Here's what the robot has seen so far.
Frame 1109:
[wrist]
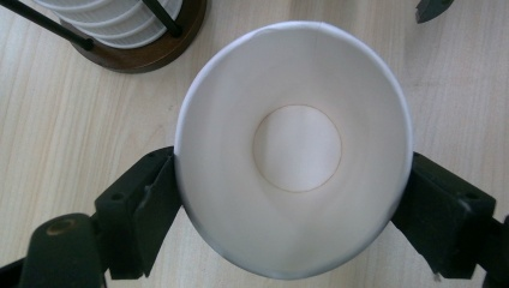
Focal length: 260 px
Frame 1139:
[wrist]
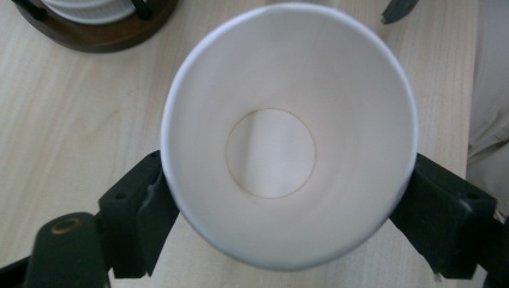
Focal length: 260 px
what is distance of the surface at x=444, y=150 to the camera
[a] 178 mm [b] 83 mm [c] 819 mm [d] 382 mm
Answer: [a]
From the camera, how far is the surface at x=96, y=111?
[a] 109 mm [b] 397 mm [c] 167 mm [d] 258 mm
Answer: [c]
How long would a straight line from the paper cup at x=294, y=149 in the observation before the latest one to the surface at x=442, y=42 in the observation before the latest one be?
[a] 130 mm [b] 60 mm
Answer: [a]
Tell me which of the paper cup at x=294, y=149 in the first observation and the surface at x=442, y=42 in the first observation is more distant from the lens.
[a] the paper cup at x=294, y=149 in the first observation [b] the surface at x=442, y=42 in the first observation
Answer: [b]
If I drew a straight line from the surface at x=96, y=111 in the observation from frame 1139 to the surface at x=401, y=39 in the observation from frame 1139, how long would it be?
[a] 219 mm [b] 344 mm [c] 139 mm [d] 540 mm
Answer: [a]
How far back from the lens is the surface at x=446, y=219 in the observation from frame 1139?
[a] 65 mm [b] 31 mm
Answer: [a]
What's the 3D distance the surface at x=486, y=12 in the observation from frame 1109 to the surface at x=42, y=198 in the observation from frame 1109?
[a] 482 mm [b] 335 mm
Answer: [b]
